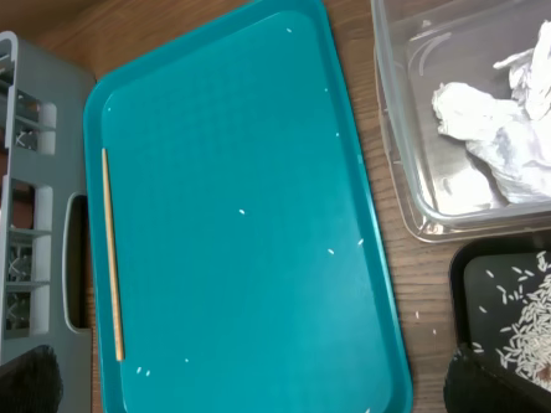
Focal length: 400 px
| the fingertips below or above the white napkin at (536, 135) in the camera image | below |
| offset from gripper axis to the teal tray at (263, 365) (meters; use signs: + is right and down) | (+0.010, +0.193) |
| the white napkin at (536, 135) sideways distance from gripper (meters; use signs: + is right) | +0.184 |
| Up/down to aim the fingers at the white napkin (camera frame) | up |
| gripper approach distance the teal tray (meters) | 0.200 |
